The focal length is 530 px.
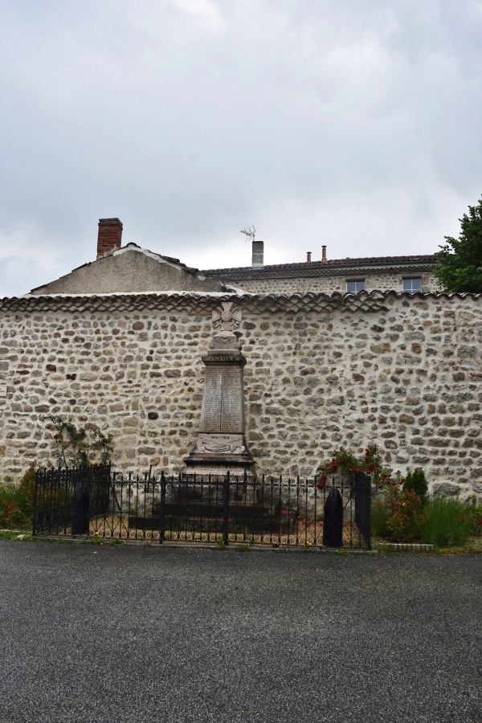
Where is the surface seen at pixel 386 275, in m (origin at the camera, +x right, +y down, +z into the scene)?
(5.84, -3.48, 21.31)

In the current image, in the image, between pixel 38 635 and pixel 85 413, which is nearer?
pixel 38 635

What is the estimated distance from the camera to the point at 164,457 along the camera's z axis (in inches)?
401

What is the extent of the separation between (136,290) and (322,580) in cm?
877

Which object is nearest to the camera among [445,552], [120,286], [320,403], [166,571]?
[166,571]

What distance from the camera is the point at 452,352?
31.6ft

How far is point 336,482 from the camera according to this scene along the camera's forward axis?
9531 millimetres

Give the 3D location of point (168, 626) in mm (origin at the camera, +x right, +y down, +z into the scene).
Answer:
(-564, 2055, 4105)

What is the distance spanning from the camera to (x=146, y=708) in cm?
290

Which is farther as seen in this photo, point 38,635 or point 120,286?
point 120,286

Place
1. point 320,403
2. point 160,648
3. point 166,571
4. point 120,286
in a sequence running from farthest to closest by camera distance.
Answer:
point 120,286, point 320,403, point 166,571, point 160,648

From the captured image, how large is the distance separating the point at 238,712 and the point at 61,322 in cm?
947

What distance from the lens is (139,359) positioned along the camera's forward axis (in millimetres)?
10656

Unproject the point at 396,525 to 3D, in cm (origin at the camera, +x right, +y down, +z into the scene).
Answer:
(219, 232, 746)

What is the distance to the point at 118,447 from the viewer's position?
10.4 metres

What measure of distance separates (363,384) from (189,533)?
4255 millimetres

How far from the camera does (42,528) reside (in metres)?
7.64

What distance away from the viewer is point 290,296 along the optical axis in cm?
1027

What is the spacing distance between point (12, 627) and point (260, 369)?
6.76m

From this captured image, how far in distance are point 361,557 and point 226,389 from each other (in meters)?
3.62

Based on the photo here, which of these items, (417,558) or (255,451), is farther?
(255,451)

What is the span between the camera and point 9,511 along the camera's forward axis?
8430 millimetres

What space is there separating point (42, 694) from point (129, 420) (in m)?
7.51
